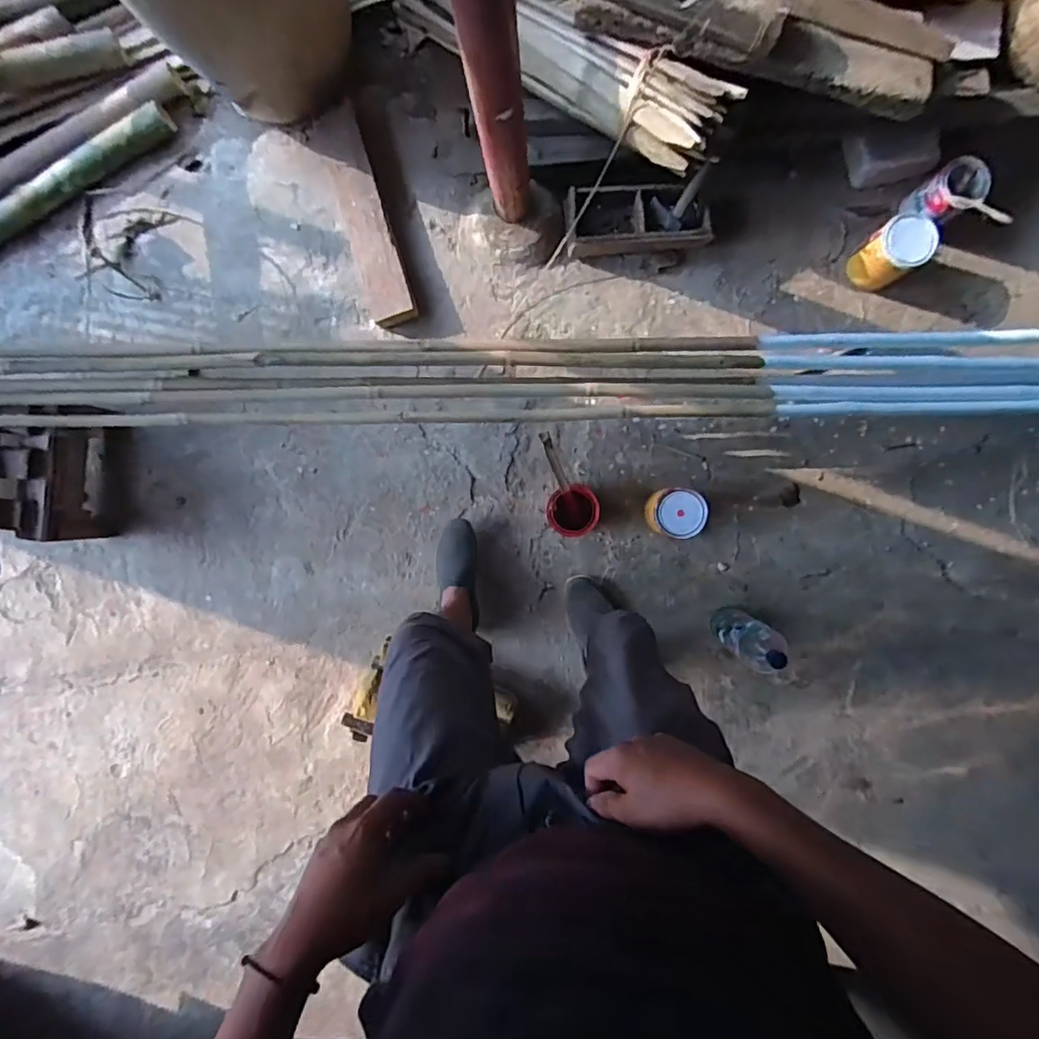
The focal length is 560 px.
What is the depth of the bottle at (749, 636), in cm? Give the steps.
Endpoints: (711, 617), (789, 663)
Actual size: about 18.4 cm
Size in the image = sqrt((789 - 711)^2 + (663 - 617)^2) = 91 px
Depth = focal length * actual size / size in the image = 560 * 18.4 / 91 = 113.2 cm
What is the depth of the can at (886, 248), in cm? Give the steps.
Endpoints: (847, 277), (936, 224)
Actual size: about 21.7 cm
Size in the image = sqrt((936 - 847)^2 + (277 - 224)^2) = 104 px
Depth = focal length * actual size / size in the image = 560 * 21.7 / 104 = 116.8 cm
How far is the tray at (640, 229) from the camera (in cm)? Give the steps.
Endpoints: (566, 224), (710, 218)
Actual size: about 30.6 cm
Size in the image = sqrt((710 - 566)^2 + (224 - 218)^2) = 144 px
Depth = focal length * actual size / size in the image = 560 * 30.6 / 144 = 119.0 cm
